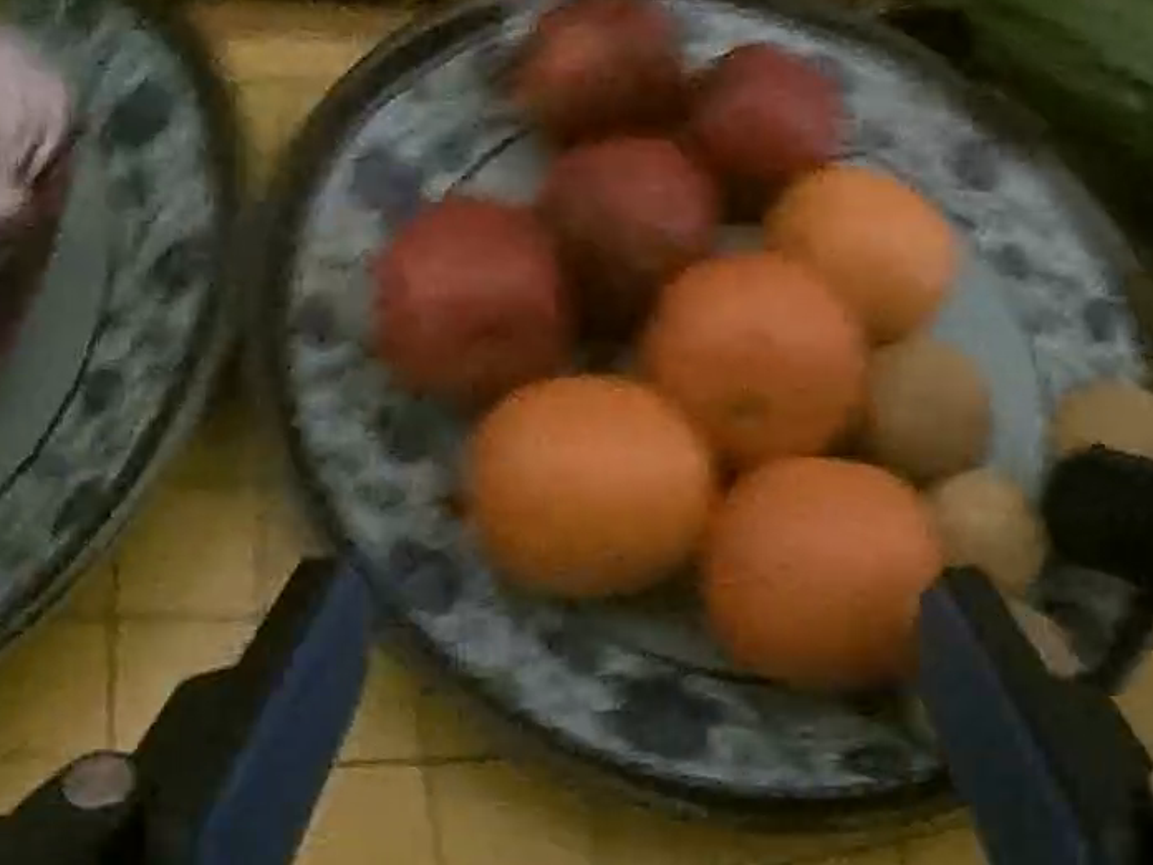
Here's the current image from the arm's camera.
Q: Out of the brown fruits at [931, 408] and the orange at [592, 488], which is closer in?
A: Going with the orange.
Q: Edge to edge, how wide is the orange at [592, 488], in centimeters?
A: The orange at [592, 488]: about 3 cm.
